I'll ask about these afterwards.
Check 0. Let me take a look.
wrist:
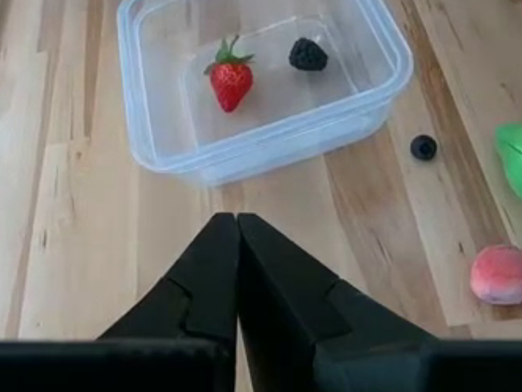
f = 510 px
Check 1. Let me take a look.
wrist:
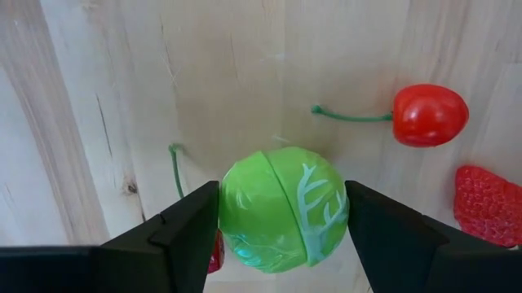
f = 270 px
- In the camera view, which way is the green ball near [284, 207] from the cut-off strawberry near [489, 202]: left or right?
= left
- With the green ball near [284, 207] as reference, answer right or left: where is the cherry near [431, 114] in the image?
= right
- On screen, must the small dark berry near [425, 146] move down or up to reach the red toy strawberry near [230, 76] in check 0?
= up
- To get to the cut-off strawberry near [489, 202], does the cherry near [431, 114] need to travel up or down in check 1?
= down
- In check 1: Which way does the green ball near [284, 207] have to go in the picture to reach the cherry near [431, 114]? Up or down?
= up
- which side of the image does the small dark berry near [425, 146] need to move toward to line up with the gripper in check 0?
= left
